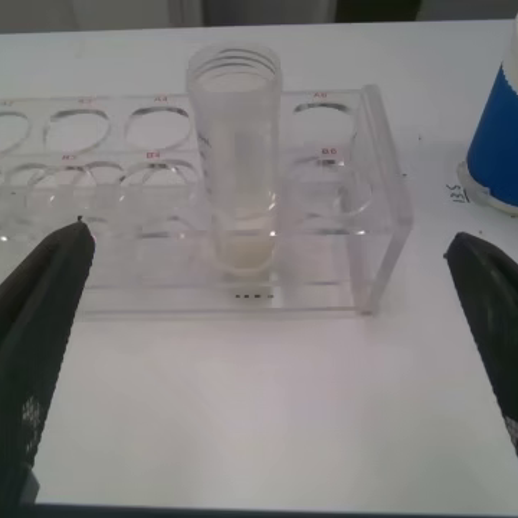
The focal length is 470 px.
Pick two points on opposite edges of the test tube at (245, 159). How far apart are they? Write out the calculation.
Actual size ≈ 2.7 cm
Edge pixels: (202, 159), (276, 159)
Size in the image = 276 - 202 = 74 px
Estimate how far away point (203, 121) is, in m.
0.155
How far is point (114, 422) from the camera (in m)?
0.204
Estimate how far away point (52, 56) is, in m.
0.340
